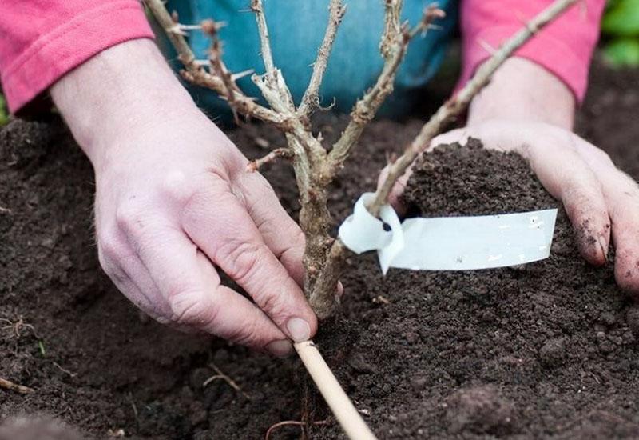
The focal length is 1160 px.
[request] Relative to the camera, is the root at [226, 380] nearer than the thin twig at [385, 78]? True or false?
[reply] false
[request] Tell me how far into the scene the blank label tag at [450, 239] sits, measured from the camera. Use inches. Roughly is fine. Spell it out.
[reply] twenty-three inches
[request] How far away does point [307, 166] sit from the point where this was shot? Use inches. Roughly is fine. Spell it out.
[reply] twenty-two inches
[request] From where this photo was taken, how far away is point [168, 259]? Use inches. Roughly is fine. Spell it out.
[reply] twenty-one inches
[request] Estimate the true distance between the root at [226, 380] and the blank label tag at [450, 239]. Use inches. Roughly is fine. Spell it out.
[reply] six inches
